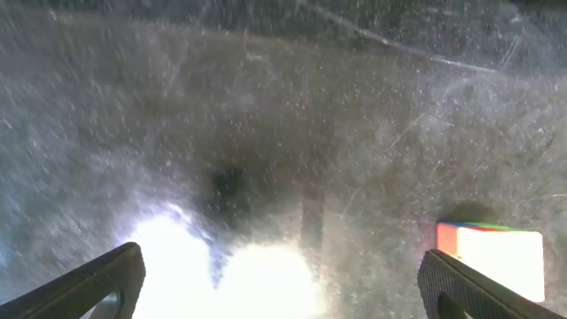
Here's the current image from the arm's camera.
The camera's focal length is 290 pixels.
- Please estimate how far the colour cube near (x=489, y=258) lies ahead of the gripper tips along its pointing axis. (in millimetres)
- about 81 millimetres
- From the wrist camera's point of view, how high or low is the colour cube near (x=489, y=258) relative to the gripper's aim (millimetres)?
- 87 millimetres down
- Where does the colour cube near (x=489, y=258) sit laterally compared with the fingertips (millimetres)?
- 150 millimetres to the right
